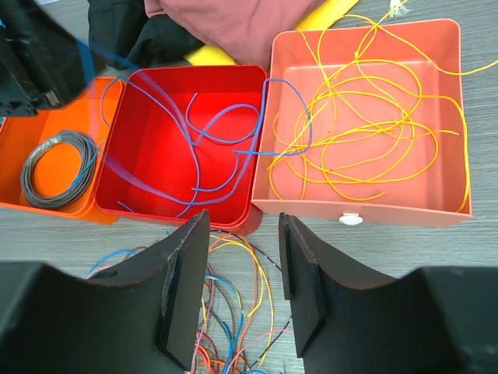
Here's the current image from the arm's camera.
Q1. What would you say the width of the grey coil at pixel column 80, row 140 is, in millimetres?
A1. 120 mm.

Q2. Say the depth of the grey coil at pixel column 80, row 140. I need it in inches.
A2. 17.3 in.

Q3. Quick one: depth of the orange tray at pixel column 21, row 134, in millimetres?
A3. 440 mm.

